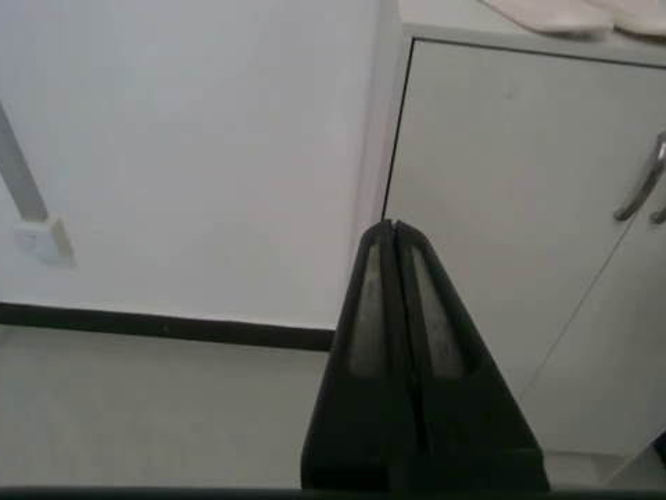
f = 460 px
Q: the depth at the spot at pixel (72,218), in millimeters? No need to be exact.
A: 788 mm
Q: Can you tell how far the spot at pixel (199,31) is from the camera, in millimeters? No need to be exact.
A: 599 mm
Q: Tell me: the spot at pixel (172,425) or the spot at pixel (615,129), which is nearer the camera?
A: the spot at pixel (615,129)
Q: What's the camera depth reading for the spot at pixel (573,209), in millimeters? No need to be exact.
A: 419 mm
Q: Looking at this photo, is the spot at pixel (496,78) farther from the camera than the spot at pixel (540,227)? (Y/N)
A: N
Q: So how far is the spot at pixel (172,425) from the spot at pixel (573,209), in millimeters? No need to be exact.
A: 770 mm
